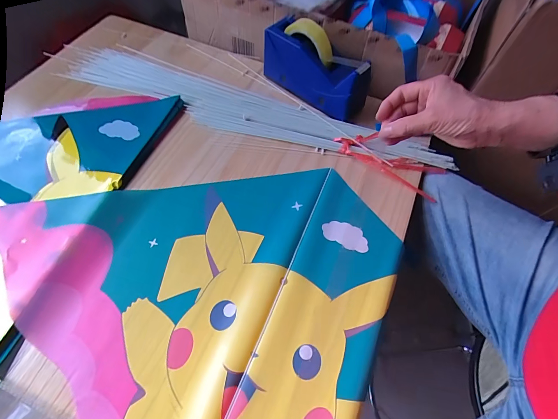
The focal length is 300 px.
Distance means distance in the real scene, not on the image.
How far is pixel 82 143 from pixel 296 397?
518 millimetres

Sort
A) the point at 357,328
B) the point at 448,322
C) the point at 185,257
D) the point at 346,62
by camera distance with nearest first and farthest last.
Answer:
the point at 357,328
the point at 185,257
the point at 346,62
the point at 448,322

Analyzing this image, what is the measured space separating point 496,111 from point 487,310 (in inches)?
11.01

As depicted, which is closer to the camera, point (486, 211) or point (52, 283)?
point (52, 283)

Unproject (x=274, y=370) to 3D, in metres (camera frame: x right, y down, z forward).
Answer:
(-0.005, 0.192, 0.356)

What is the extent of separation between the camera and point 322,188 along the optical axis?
0.477m

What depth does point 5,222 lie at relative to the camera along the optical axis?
16.99 inches

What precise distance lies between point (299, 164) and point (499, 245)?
0.323 metres

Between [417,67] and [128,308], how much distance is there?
1.967ft

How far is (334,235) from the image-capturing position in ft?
1.458

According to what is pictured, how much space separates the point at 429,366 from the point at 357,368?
617 mm

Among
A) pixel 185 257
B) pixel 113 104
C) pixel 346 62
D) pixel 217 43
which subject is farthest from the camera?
pixel 217 43

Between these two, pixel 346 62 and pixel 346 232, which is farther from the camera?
pixel 346 62

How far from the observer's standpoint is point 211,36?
0.726 m

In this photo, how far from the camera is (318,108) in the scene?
57.3 centimetres

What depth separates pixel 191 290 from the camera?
399mm

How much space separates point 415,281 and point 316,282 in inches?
24.57

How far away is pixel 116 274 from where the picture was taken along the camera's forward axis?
410mm

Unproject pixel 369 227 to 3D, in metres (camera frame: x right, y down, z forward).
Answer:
(0.136, 0.027, 0.447)

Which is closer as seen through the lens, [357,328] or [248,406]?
[248,406]

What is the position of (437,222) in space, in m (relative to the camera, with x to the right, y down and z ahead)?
(0.256, 0.020, 0.482)

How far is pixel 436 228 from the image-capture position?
0.484 m

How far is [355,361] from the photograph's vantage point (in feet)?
1.198
